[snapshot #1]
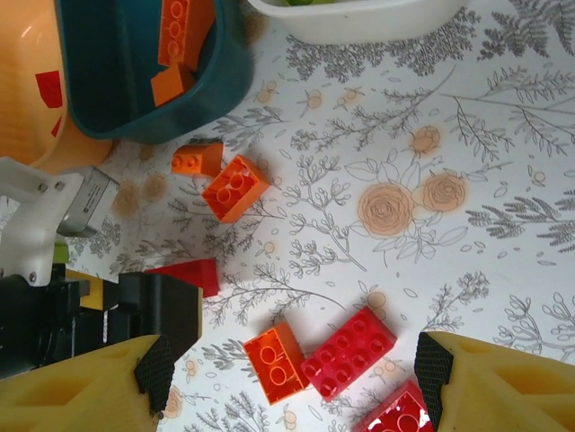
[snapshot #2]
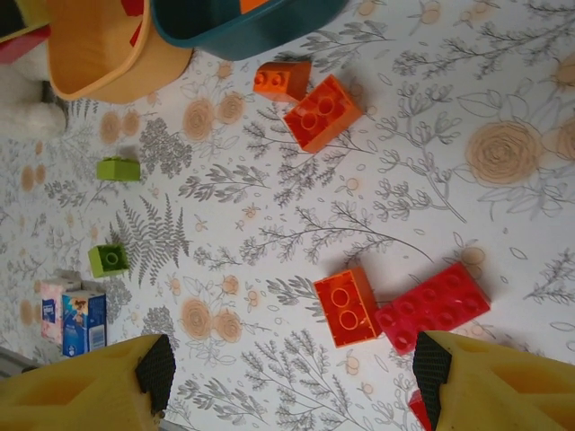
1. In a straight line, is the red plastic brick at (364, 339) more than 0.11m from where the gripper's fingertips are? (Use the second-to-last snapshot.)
Yes
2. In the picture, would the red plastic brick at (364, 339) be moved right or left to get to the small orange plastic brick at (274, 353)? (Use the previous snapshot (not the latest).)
Left
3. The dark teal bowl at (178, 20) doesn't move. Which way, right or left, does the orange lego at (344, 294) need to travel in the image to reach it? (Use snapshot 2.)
Left
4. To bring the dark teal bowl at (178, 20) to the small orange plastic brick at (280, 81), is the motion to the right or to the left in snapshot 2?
Right
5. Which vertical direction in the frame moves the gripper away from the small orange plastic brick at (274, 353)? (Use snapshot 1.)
Up
